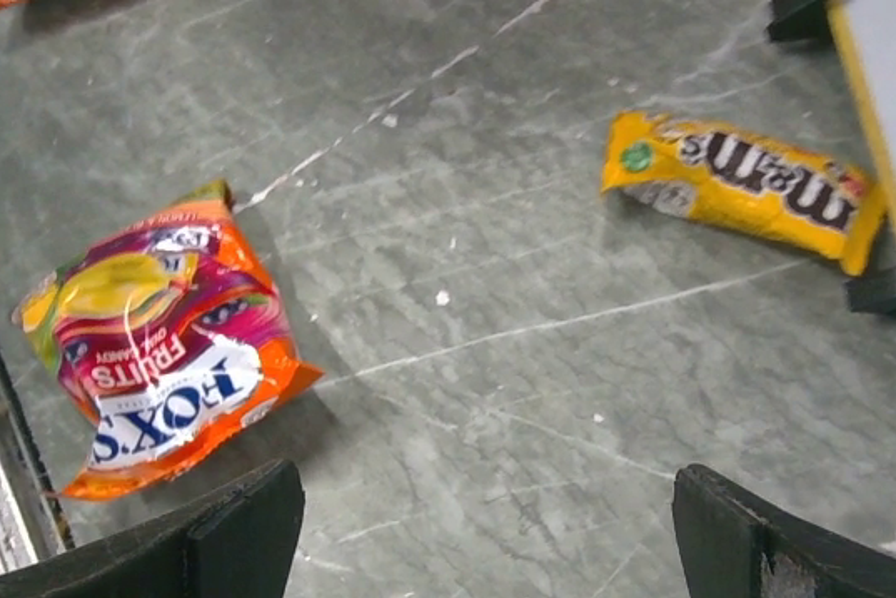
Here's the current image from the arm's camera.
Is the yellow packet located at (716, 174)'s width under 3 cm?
No
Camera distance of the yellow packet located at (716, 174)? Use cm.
Around 28.2 cm
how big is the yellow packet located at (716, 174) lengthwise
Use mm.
Around 127 mm
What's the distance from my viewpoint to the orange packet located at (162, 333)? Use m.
Around 0.306 m
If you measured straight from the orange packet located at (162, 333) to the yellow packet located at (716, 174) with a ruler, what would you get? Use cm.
Around 26.2 cm
